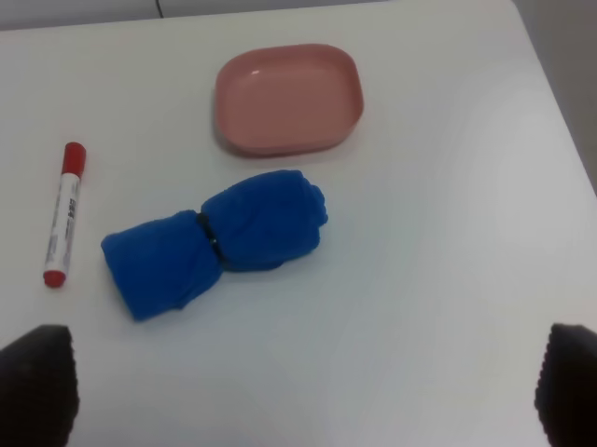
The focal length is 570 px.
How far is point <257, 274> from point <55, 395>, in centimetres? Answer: 32.6cm
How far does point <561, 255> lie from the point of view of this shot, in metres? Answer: 0.427m
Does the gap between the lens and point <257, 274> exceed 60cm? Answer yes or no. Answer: no
